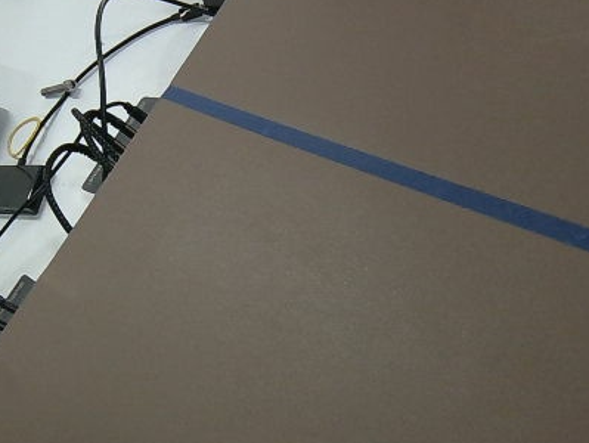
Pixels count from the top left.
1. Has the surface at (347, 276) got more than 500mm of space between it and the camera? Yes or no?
no
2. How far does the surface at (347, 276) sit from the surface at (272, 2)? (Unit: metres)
0.199m
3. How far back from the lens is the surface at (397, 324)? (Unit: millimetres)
308mm
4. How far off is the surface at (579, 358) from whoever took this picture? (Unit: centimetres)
27.7cm
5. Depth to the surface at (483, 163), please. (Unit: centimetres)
33.2cm
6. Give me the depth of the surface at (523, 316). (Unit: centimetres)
29.1cm
